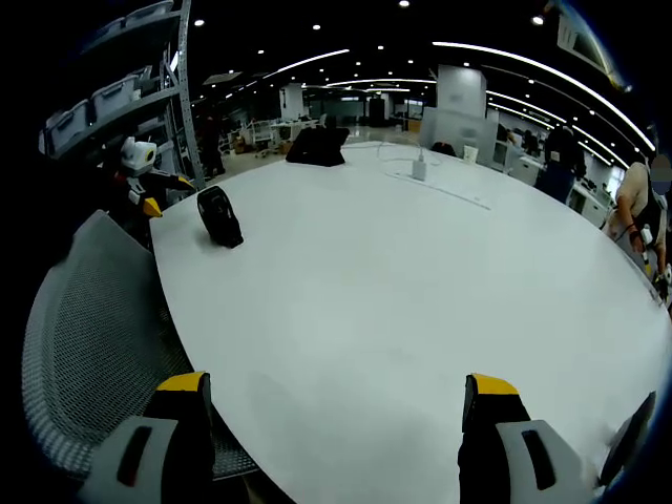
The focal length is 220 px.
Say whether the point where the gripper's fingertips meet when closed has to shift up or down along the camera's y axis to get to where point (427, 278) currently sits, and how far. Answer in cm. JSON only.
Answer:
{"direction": "up", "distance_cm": 4.7}

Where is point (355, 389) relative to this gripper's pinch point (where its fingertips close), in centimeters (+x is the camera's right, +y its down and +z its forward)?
(1.1, 3.8, 3.6)

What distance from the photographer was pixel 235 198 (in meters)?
0.46

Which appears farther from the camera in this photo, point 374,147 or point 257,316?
point 374,147

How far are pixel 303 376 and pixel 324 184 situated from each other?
420mm

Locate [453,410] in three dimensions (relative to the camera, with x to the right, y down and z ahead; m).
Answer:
(0.095, 0.118, 0.137)

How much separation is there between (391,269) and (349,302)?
73mm

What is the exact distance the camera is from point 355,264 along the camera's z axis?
0.907ft

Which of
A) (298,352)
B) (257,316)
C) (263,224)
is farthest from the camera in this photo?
(263,224)

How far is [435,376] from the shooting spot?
6.42 inches

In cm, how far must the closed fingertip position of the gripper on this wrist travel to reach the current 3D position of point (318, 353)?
6.8

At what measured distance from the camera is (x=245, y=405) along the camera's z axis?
0.15 metres

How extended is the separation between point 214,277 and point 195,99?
20.646 ft

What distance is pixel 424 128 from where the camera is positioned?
40.87 inches

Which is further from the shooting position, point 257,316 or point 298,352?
point 257,316

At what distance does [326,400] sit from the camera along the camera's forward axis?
155 mm

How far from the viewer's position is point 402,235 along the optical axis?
1.051 feet

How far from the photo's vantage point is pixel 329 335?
0.20 meters

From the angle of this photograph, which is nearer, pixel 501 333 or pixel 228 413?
pixel 228 413

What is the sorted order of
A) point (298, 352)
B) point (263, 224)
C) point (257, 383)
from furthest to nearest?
point (263, 224), point (298, 352), point (257, 383)

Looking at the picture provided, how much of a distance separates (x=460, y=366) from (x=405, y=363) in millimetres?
54

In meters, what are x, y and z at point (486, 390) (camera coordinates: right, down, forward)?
(0.069, 0.058, 0.074)

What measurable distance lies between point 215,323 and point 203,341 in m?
0.03

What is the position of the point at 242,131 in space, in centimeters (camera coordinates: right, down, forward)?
(-204.4, -289.2, 383.8)

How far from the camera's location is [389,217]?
0.36 m

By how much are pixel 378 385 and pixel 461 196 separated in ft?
1.49

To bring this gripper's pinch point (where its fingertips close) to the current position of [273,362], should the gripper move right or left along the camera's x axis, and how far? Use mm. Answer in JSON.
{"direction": "left", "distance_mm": 61}
